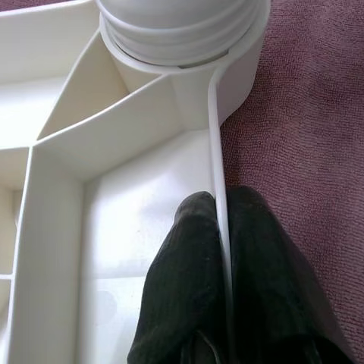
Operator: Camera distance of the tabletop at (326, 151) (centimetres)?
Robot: roughly 12.0 centimetres
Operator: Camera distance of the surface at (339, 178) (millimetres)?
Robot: roughly 115 millimetres
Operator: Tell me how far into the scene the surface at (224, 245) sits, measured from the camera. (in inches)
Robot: roughly 2.6 inches
